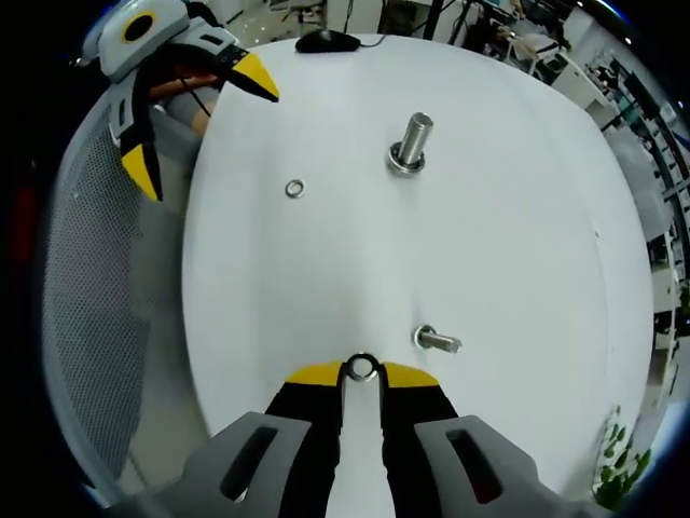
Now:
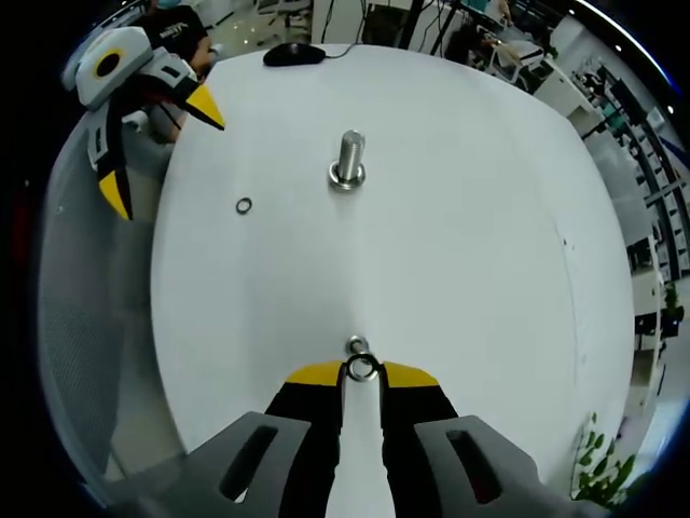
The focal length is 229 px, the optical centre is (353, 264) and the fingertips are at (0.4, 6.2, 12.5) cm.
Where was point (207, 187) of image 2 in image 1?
[248, 170]
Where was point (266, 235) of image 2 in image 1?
[322, 220]
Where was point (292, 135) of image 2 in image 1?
[341, 119]
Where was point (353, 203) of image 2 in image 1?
[412, 188]
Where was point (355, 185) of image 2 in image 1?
[415, 169]
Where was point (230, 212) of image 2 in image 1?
[278, 195]
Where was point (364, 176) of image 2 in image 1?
[423, 161]
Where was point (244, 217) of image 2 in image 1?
[295, 201]
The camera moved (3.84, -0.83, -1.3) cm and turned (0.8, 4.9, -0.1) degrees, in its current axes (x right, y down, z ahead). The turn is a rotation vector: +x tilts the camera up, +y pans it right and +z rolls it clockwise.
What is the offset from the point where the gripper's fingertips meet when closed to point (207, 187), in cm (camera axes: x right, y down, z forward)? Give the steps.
In image 1: (248, 170)
Lens distortion: too large to triangulate
Estimated depth ≈ 20.6 cm
Right of the camera ≈ -16.1 cm
Down from the camera ≈ -8.5 cm
From the fingertips = (right, down, depth) − fingertips = (-16.1, -8.5, 20.6) − (0.4, 6.2, 12.5) = (-16.5, -14.7, 8.1) cm
If I closed now, would that point be between the fingertips? no
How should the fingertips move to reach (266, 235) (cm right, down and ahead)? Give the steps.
In image 1: (322, 220)
Lens distortion: too large to triangulate
Estimated depth ≈ 20.2 cm
Right of the camera ≈ -8.1 cm
Down from the camera ≈ -2.6 cm
From the fingertips = (right, down, depth) − fingertips = (-8.1, -2.6, 20.2) − (0.4, 6.2, 12.5) = (-8.5, -8.8, 7.7) cm
If I closed now, would that point be between the fingertips? no
